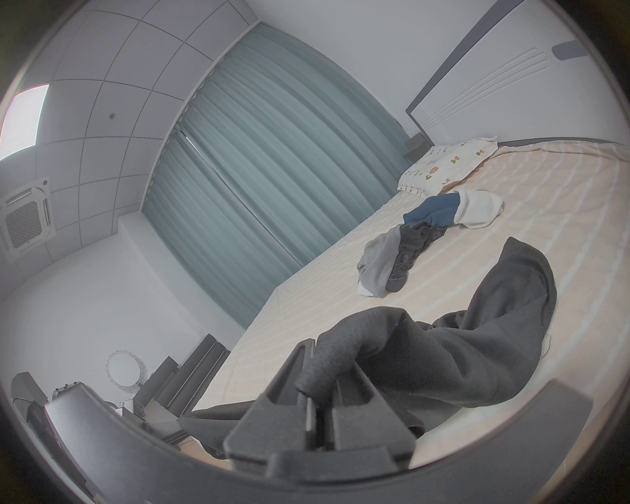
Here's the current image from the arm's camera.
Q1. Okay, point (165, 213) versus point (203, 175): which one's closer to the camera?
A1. point (203, 175)

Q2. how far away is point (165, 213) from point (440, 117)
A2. about 3.29 m

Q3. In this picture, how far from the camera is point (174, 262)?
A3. about 2.26 m

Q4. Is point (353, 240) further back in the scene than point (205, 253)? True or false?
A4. false

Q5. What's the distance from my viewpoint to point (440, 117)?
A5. about 0.68 m

